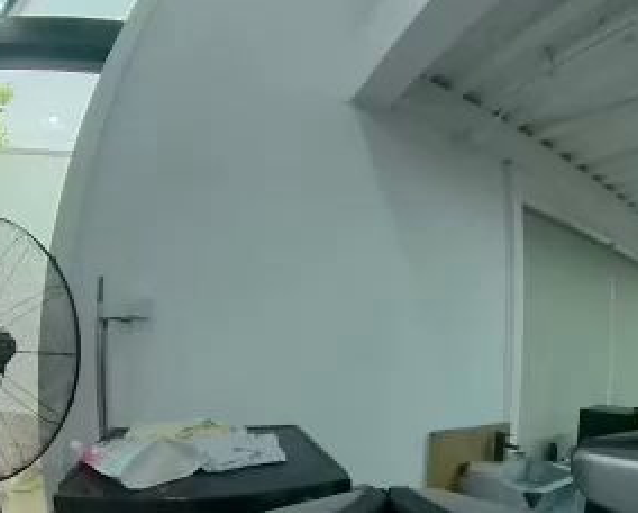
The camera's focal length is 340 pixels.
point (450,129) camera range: 1.90 metres
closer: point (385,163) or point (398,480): Point (398,480)
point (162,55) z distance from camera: 1.42 metres
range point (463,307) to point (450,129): 1.05 metres
